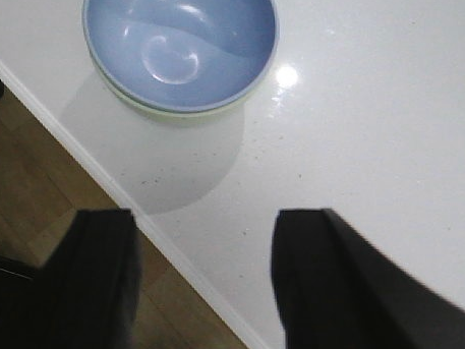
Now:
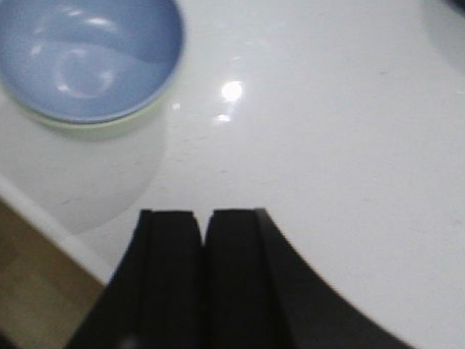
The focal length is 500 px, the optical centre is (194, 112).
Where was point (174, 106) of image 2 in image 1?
[254, 100]
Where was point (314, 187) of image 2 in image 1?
[388, 200]
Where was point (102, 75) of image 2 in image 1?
[187, 63]
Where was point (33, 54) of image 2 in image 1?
[123, 33]
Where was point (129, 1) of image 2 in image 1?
out of view
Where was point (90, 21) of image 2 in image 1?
[181, 8]
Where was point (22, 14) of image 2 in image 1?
out of view
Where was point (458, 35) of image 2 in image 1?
out of view
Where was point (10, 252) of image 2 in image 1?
[64, 202]
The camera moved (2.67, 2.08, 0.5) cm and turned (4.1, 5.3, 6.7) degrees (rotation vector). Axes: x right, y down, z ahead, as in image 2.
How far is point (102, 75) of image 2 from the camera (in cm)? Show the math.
Same point in image 1: (187, 63)
Lens distortion: small
With the camera's turn undone = (187, 63) rotated by (-4.1, -5.3, -6.7) degrees = (137, 103)
Disparity in x = 137 - 102 = 35 px
Pixels from centre = 137 - 194 = -57 px
Depth = (focal length * move right - pixels from centre * move ahead) / disparity = (500 * 2.67 - (-57) * 0.5) / 35 = (1335 - (-28.5)) / 35 = 1363.5 / 35 = 39.0 cm
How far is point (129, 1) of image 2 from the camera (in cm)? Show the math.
Same point in image 1: out of view, so can't triangulate
Depth by eye ≈ 39.2 cm
